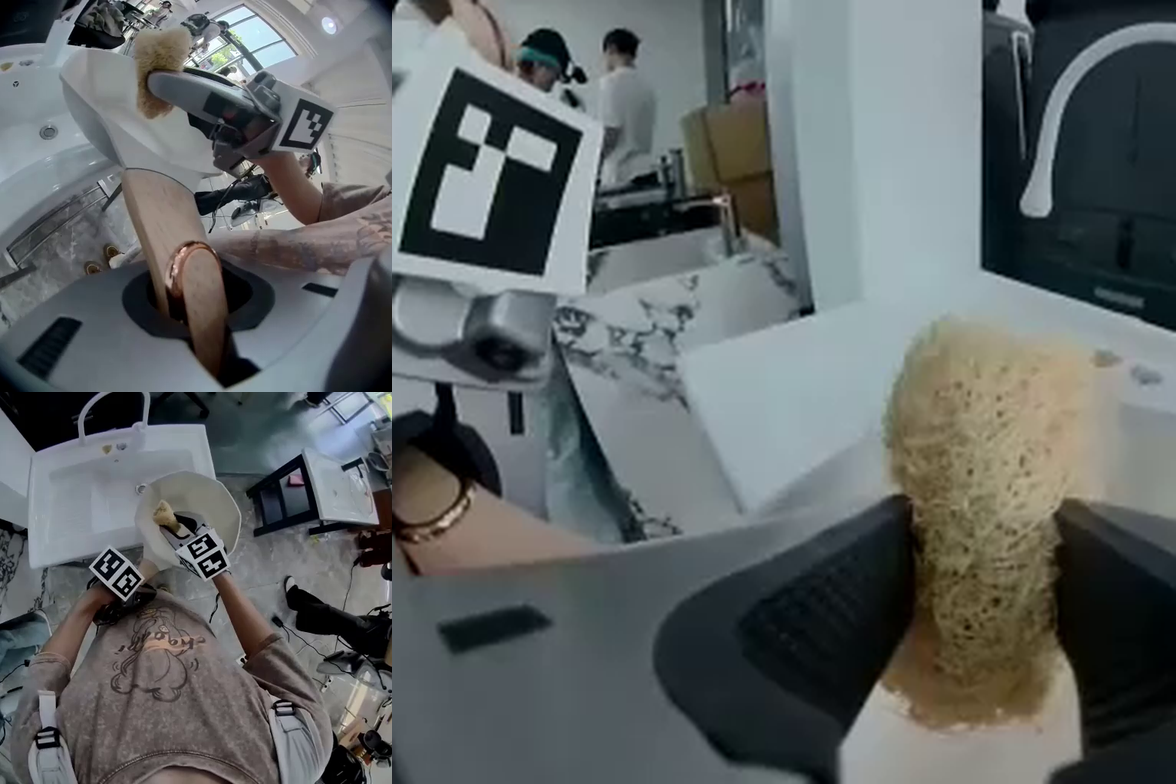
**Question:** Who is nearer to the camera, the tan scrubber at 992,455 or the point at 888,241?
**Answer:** tan scrubber at 992,455

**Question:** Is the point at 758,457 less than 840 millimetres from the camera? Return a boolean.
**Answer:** true

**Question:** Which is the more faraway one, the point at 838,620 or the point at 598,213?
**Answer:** point at 598,213

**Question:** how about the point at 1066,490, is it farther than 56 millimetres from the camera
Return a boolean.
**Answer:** true

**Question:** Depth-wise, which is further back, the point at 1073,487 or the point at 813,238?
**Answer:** point at 813,238

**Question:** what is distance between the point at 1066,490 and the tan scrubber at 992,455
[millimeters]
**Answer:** 21

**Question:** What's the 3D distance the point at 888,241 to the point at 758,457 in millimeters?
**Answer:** 385

